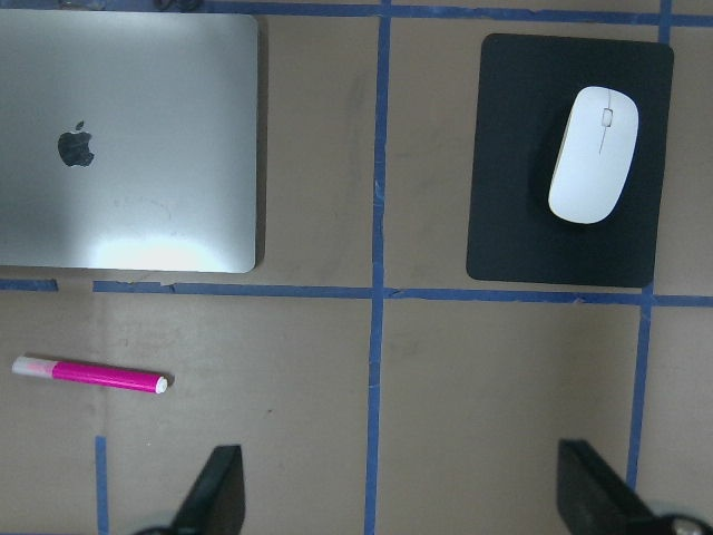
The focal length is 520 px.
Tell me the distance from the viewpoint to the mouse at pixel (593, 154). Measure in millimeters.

425 mm.

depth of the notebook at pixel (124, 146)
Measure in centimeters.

43.8 cm.

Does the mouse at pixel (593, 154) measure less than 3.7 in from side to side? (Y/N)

Y.

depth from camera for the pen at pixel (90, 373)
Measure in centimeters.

45.4 cm.

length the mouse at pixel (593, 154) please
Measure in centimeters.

11.3 cm.

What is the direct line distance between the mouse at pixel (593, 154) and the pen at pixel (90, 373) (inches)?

18.4 in.

